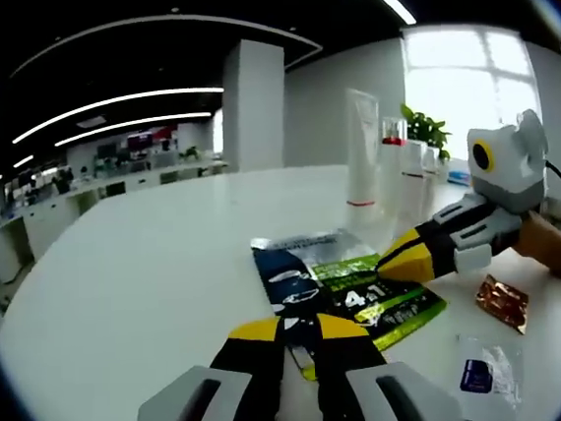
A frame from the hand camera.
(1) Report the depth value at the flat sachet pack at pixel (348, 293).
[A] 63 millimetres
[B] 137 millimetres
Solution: B
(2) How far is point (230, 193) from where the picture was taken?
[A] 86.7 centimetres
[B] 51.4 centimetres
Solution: B
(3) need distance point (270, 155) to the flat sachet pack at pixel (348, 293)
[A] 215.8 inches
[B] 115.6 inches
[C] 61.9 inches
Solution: B
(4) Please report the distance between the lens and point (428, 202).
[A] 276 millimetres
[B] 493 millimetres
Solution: A
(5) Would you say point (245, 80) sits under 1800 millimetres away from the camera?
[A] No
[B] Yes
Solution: A
